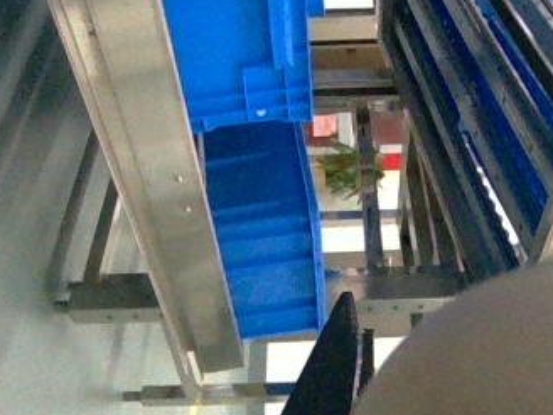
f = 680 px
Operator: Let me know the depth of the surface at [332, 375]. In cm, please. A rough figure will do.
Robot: Approx. 10 centimeters
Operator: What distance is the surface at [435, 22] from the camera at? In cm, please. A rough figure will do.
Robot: Approx. 150 centimeters
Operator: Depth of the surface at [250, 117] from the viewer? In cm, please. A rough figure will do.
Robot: Approx. 86 centimeters
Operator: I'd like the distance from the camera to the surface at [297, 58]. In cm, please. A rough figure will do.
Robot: Approx. 79 centimeters
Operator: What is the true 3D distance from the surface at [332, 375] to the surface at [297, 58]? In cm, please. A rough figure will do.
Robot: Approx. 72 centimeters
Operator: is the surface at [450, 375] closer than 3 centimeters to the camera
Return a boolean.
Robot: False
